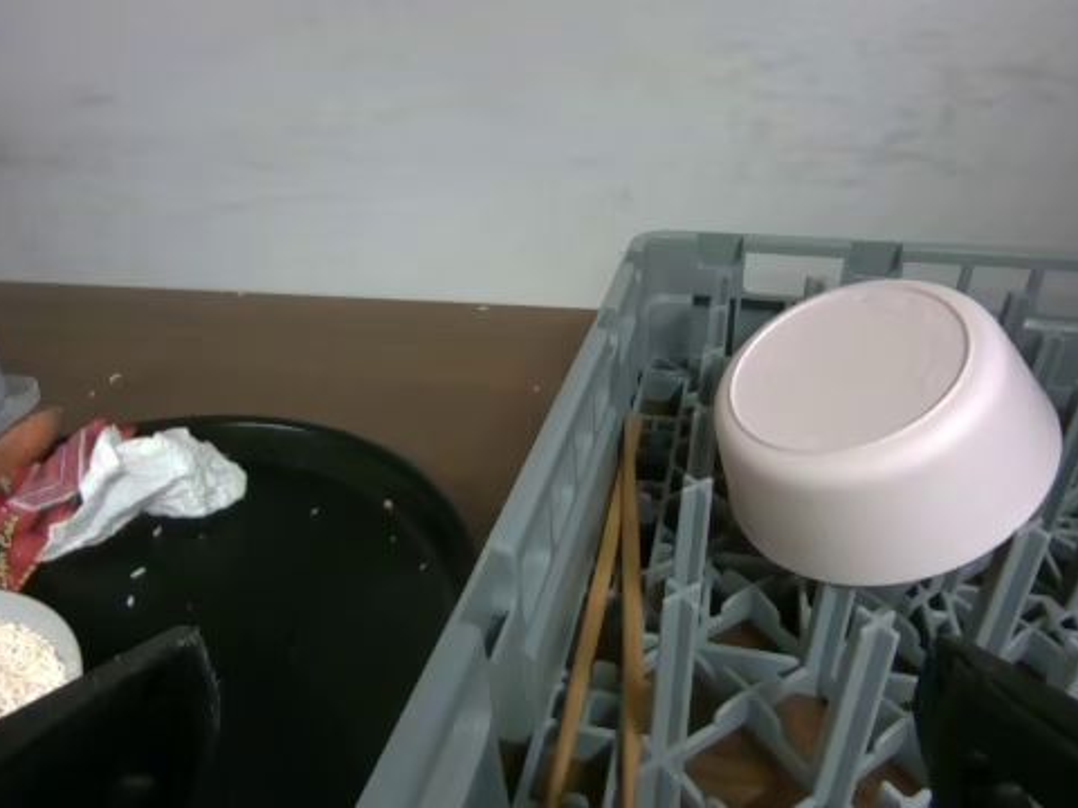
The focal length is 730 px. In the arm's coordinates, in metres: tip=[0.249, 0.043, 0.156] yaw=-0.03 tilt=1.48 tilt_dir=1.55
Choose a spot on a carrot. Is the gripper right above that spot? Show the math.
Carrot: at (25, 445)
Going straight down, the gripper lands: below the picture
Gap right in the picture: about -0.301 m
Gap up in the picture: about 0.270 m
Picture right, in the arm's axes = (cos(yaw), sin(yaw)) = (cos(-0.03), sin(-0.03)) = (1.000, -0.030)
Picture up, in the arm's axes = (-sin(yaw), cos(yaw)) = (0.030, 1.000)
Move = gap right * picture right + gap up * picture up = -0.301 * (1.000, -0.030) + 0.270 * (0.030, 1.000) = (-0.293, 0.279) m
Goal = tip + move = (0.249, 0.043) + (-0.293, 0.279) = (-0.044, 0.322) m
Distance to move = sqrt((-0.293)^2 + 0.279^2) = 0.405 m
Lined up (within 0.02 m)? 0.405 >= 0.02, so no
